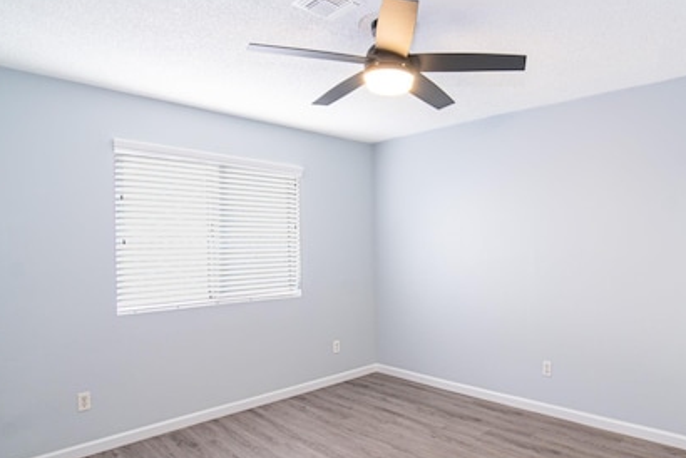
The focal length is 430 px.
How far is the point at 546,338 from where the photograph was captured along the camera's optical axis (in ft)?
11.0

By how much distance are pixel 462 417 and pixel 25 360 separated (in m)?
3.14

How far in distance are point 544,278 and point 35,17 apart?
367cm

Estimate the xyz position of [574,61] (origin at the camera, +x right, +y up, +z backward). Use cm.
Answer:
(148, 106, -258)

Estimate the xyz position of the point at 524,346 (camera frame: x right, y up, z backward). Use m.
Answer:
(1.62, -1.05, -3.51)

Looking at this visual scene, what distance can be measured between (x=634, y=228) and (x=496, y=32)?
180 centimetres

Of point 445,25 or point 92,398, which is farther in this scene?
point 92,398

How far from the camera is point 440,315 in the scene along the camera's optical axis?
13.9 feet

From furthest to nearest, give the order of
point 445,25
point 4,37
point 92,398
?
point 92,398, point 4,37, point 445,25

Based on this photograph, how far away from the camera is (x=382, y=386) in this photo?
170 inches

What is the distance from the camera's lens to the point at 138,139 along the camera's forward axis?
356 centimetres

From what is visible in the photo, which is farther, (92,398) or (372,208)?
(372,208)

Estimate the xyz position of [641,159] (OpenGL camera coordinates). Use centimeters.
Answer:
(221, 51, -288)

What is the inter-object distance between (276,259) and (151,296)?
114 cm

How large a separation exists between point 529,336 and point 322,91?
265cm

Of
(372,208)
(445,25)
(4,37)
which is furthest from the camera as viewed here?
(372,208)

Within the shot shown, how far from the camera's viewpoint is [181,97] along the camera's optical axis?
3.60m

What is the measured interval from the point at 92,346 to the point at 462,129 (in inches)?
139

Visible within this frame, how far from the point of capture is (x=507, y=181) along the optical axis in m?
3.71

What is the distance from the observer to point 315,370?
4.41m

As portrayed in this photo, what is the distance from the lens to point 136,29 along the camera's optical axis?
2541 millimetres

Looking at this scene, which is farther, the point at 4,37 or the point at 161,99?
the point at 161,99

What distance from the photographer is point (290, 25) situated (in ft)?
7.82
